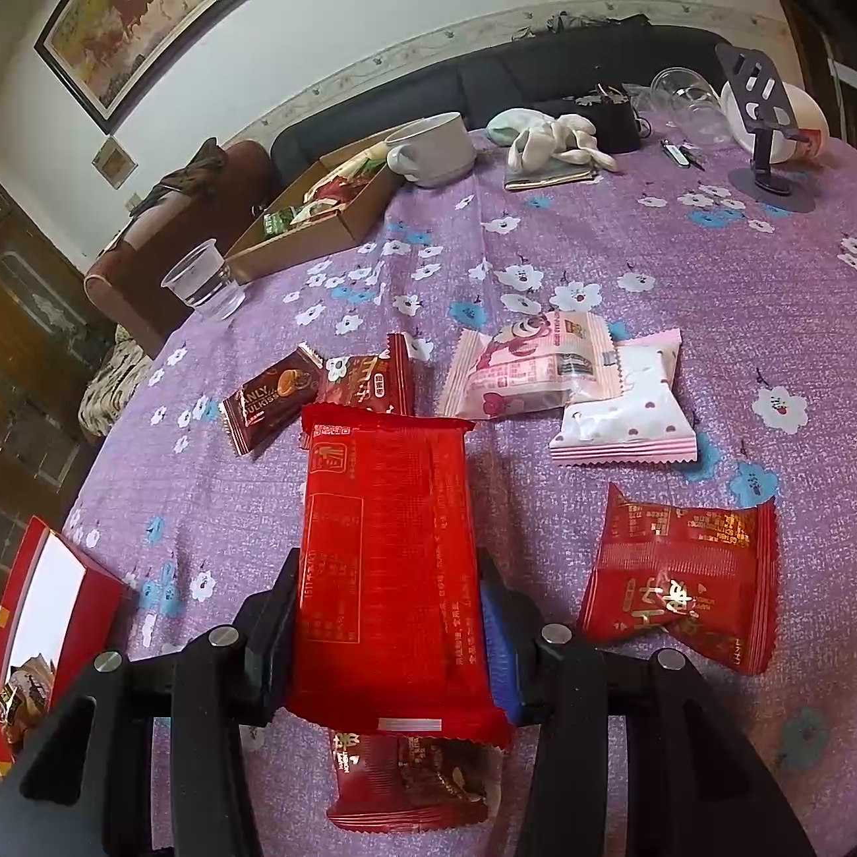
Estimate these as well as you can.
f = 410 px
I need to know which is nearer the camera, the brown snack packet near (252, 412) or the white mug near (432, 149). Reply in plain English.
The brown snack packet, by the look of it.
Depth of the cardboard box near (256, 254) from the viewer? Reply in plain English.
About 376 mm from the camera.
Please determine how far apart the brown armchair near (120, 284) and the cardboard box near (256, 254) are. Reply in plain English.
Around 984 mm, point to point.
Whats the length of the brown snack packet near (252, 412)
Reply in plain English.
About 73 mm, I think.
